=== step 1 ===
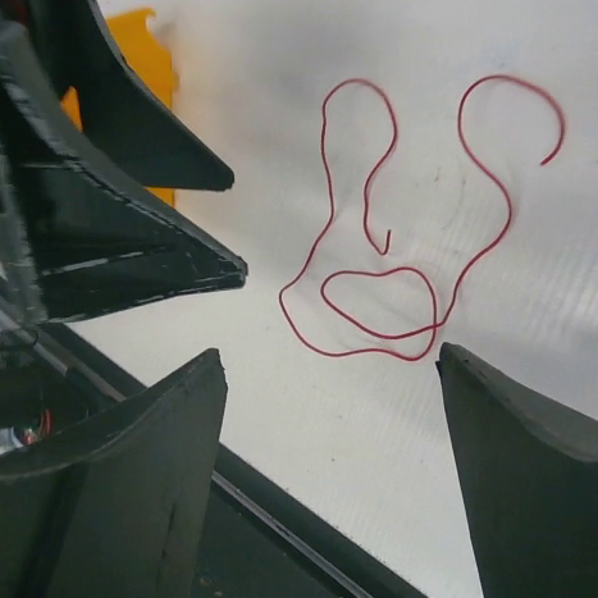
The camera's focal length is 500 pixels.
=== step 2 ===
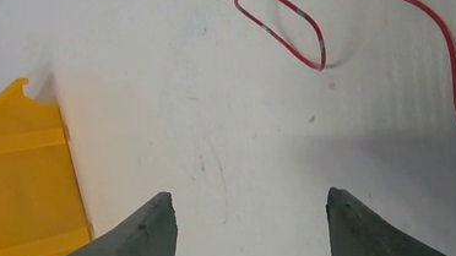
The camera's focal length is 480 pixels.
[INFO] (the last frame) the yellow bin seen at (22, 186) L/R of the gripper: Left.
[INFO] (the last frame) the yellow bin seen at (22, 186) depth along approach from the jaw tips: 14.5 centimetres.
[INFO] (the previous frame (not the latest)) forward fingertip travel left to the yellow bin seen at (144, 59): 32.1 centimetres.
